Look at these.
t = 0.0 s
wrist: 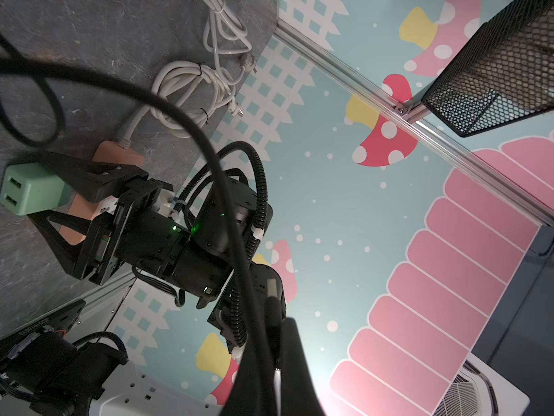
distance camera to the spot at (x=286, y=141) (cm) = 67
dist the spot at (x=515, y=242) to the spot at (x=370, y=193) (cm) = 45
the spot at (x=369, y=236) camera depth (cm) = 68
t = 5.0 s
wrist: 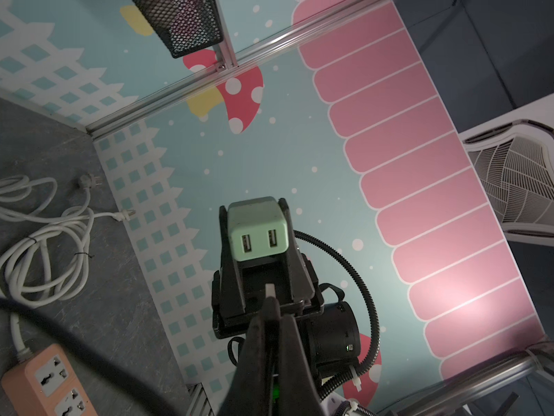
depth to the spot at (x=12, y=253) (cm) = 32
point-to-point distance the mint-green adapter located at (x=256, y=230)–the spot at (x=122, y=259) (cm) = 54
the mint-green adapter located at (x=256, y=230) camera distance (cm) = 16
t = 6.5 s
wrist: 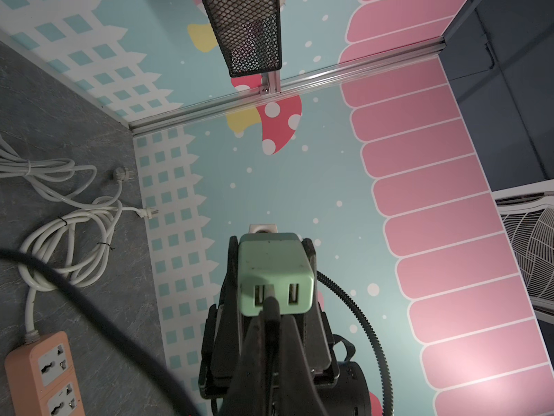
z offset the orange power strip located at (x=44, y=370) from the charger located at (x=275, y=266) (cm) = 15
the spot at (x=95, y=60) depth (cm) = 47
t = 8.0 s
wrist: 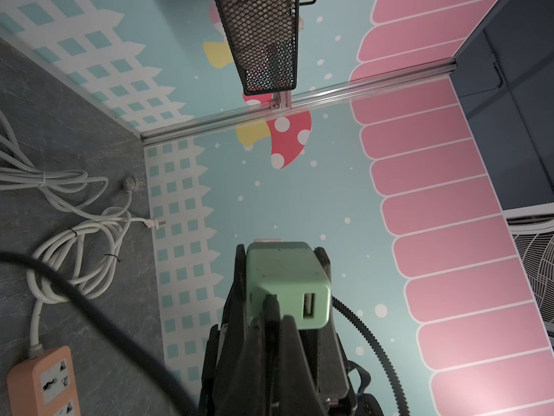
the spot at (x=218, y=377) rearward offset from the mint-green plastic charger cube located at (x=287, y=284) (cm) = 3
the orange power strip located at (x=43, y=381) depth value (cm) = 27
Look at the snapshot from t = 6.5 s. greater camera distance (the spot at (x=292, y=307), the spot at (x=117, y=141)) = spot at (x=117, y=141)
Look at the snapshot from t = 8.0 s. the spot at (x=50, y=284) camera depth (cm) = 32
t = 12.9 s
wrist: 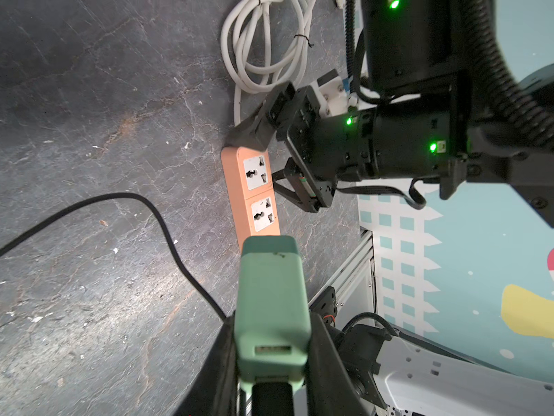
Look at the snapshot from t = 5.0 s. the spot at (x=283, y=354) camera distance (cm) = 7
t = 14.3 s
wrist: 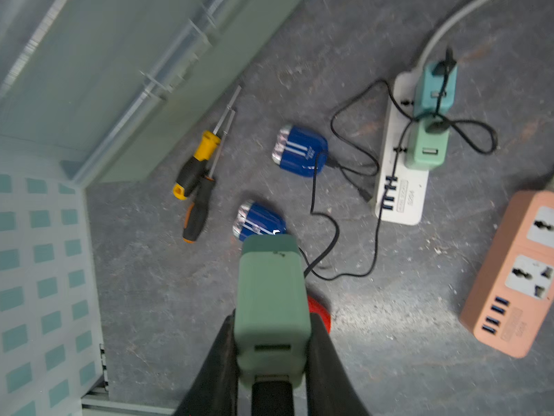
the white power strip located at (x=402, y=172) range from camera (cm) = 27
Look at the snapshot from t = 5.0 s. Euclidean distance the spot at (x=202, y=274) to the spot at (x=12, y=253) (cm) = 39
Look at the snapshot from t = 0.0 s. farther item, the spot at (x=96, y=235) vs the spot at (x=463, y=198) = spot at (x=463, y=198)
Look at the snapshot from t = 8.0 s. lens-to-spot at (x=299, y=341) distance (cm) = 8
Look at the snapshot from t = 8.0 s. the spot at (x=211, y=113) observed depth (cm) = 69
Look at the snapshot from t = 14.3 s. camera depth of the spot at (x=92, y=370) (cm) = 48
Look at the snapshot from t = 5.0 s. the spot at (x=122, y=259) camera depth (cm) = 55
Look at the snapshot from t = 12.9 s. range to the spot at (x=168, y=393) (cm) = 25
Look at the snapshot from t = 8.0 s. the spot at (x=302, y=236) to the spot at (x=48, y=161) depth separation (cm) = 29
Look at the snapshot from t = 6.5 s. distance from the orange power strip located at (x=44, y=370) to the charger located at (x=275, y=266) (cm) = 36
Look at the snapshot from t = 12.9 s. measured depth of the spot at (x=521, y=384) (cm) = 24
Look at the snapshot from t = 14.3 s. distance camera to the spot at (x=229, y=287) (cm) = 36
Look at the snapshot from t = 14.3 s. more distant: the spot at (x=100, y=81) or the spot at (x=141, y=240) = spot at (x=141, y=240)
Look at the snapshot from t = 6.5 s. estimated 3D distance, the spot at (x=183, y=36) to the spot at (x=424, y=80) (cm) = 66
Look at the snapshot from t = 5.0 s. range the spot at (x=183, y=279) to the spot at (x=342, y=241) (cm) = 46
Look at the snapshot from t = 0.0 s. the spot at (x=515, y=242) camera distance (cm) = 70
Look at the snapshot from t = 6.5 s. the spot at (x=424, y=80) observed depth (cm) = 68
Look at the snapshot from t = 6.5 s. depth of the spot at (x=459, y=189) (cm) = 63
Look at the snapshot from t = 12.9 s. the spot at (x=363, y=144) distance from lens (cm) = 18
